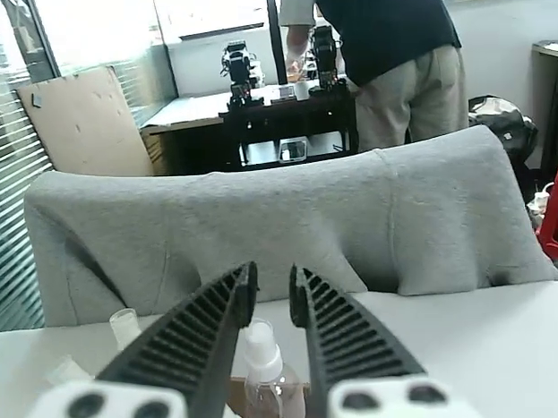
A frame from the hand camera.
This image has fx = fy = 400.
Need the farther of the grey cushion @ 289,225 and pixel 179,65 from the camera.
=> Pixel 179,65
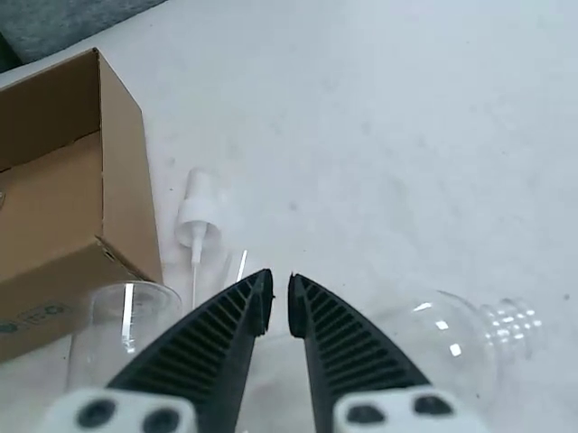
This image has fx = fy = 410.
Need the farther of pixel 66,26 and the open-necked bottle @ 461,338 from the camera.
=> Pixel 66,26
